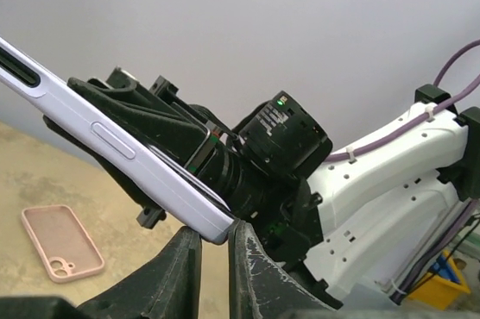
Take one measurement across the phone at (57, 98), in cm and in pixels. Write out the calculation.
Real size ≈ 1.2 cm
Endpoints: (45, 115), (67, 85)
Size in pixels = sqrt((67 - 45)^2 + (115 - 85)^2) = 37 px
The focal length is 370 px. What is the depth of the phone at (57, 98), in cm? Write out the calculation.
Depth = focal length * real size / size in pixels = 370 * 1.2 / 37 = 12.0 cm
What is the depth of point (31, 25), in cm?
71.4
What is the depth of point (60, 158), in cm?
73.5
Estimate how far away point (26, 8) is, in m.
0.703
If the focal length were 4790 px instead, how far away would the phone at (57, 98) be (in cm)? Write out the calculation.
Depth = focal length * real size / size in pixels = 4790 * 1.2 / 37 = 155.4 cm
